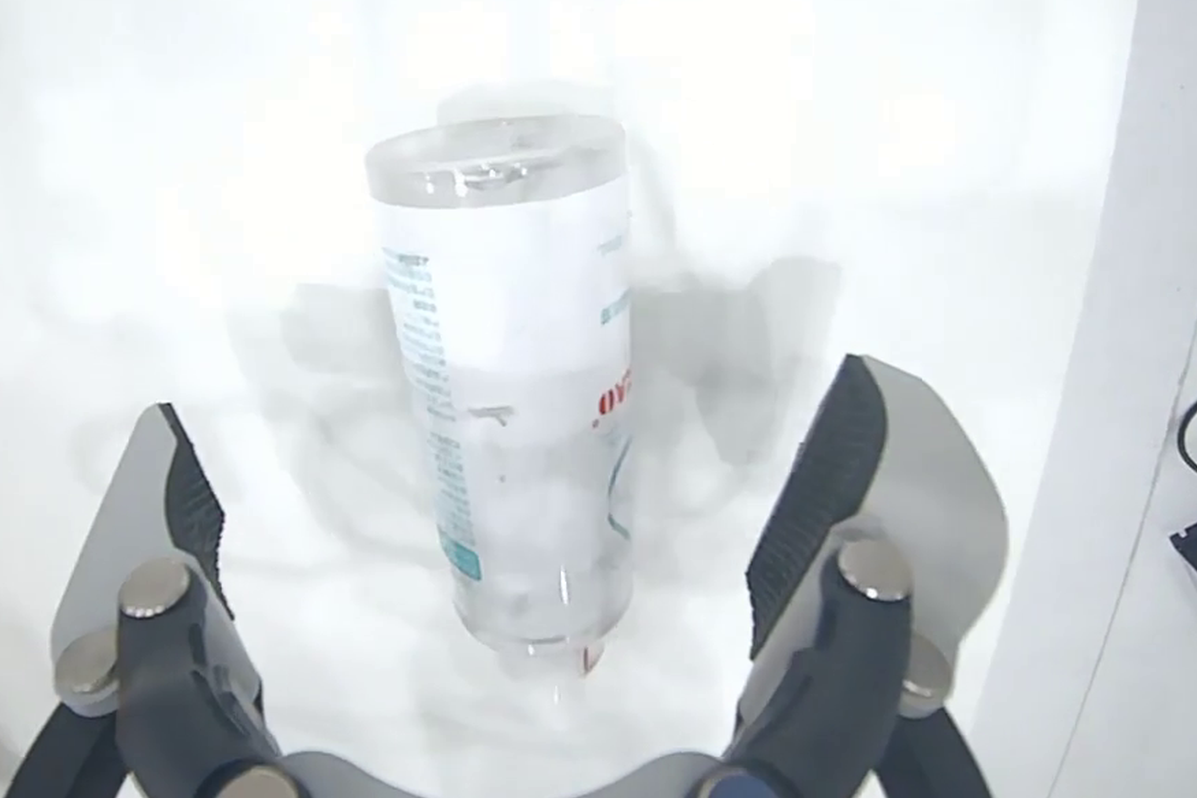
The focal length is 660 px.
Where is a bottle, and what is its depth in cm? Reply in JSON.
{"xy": [504, 222], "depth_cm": 8.1}
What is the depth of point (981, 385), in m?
0.124
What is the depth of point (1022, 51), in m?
0.096
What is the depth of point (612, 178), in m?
0.086
